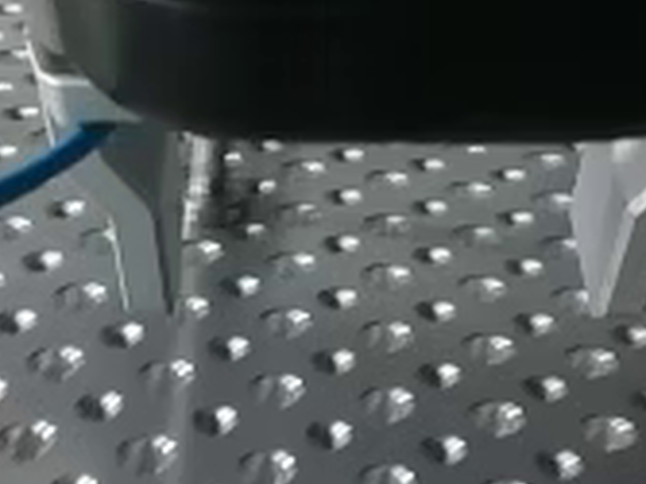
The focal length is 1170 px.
Operator: Compared with pixel <365, 482>, is pixel <558, 307> farther from the camera?
Robot: yes
Operator: If you measured straight from pixel <435, 300> to pixel <377, 195> with a ruler, what would you get?
Robot: 4.0 centimetres
Operator: Checking: how far is pixel <419, 311> from my camera right now?
Robot: 23.7 centimetres
Operator: What's the range from the camera to pixel <292, 319>?
Robot: 22.9 centimetres
Operator: Pixel <435, 300> is how far from the camera?
Robot: 24.1 centimetres
Operator: How far does pixel <377, 195> lie from the point of view of this shot?
Robot: 27.3 centimetres
Operator: distance camera pixel <63, 253>
Robot: 23.8 centimetres
